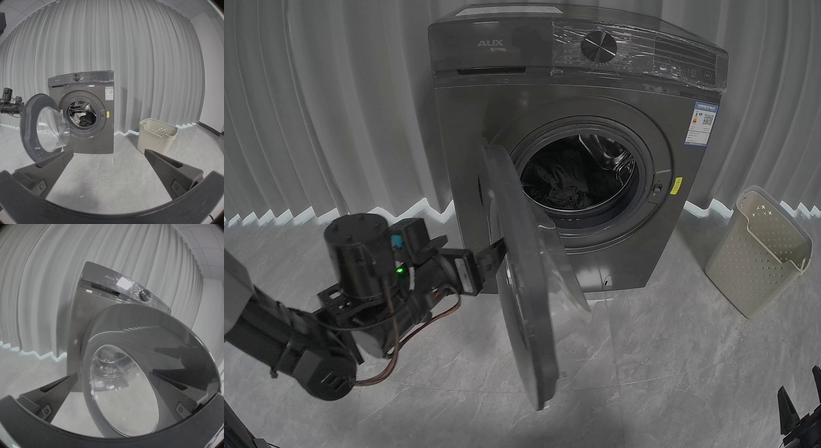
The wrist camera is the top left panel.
- does the camera sit more than 15 inches from the basket at (156, 135)
- Yep
- Guess how far the washing machine at (84, 111) is from the lens.
- 35.6 inches
- Does the spot at pixel (118, 101) appear closer to the camera than the spot at pixel (91, 180) in this picture?
- Nope
